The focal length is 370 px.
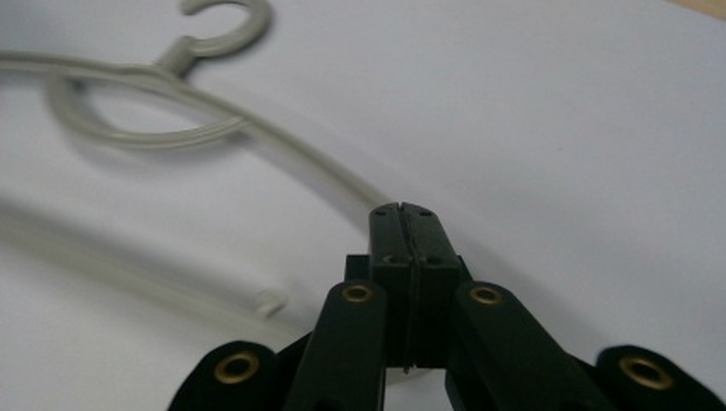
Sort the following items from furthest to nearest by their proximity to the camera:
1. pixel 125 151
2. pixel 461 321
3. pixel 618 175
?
pixel 125 151
pixel 618 175
pixel 461 321

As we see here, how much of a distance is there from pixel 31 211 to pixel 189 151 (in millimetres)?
81

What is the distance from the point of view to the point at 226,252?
17.0 centimetres

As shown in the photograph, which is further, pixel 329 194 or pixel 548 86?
pixel 548 86

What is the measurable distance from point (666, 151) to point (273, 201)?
0.193m

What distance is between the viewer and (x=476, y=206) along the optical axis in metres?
0.174

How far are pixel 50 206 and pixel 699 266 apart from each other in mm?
299

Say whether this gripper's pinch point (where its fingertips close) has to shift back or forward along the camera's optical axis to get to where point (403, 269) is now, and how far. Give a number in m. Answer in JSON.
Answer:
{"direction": "back", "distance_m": 0.036}

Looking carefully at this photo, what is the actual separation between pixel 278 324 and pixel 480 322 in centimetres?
10.8

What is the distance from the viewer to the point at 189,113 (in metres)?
0.206

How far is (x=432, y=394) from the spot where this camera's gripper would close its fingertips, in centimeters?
6.1

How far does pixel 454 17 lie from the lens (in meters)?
0.230

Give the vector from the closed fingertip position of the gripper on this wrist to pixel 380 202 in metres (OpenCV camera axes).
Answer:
(0.000, -0.008, 0.065)

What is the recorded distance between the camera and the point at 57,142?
202 mm

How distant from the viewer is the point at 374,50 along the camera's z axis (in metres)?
0.221

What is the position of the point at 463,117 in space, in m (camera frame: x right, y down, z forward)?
(0.053, -0.047, 0.197)

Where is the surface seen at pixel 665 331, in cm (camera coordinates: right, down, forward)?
(11.8, 4.9, 14.4)

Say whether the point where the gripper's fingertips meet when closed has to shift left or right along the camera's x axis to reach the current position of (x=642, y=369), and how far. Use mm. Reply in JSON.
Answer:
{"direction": "right", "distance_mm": 34}

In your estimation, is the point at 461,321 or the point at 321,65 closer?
the point at 461,321

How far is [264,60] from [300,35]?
29 mm

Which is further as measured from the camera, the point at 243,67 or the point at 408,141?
the point at 243,67

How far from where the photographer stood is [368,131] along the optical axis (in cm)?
19.6

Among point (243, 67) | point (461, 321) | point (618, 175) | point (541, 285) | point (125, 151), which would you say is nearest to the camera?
point (461, 321)

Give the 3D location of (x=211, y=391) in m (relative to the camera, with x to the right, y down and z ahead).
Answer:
(-0.022, 0.027, 0.053)

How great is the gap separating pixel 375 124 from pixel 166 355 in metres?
0.144

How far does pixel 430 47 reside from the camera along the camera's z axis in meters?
0.220

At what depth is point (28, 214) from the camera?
0.601ft
